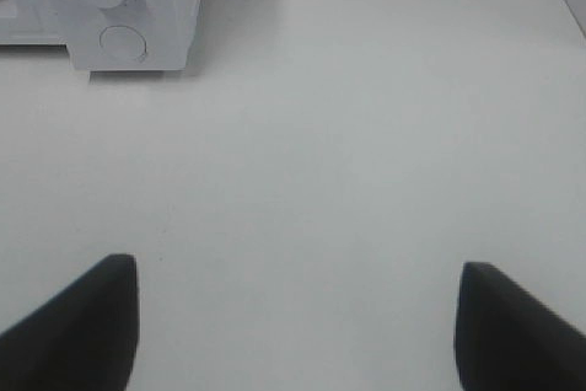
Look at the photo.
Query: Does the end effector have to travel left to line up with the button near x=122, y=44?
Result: Yep
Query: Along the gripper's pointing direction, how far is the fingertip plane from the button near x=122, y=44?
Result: 39.0 cm
